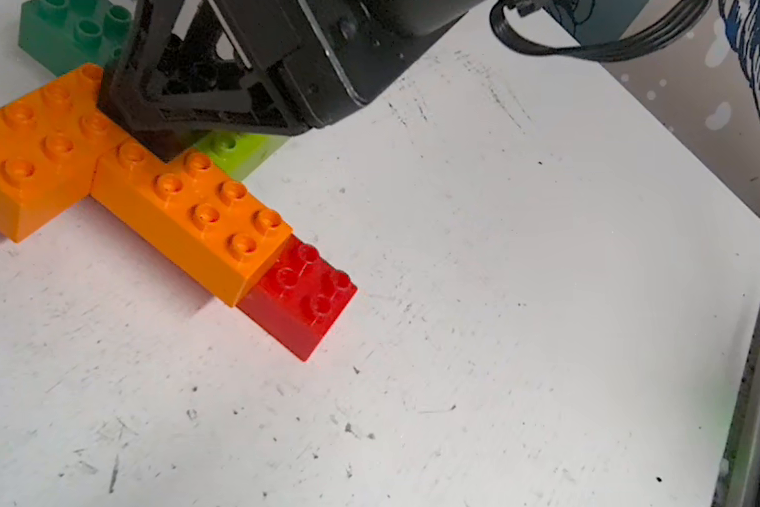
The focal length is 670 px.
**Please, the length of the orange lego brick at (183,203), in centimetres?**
Looks like 6.4 centimetres.

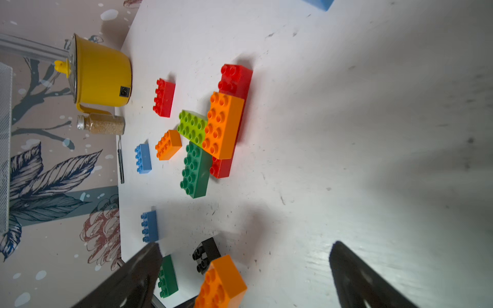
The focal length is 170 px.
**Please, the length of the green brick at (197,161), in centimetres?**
Looks like 6.3 centimetres.

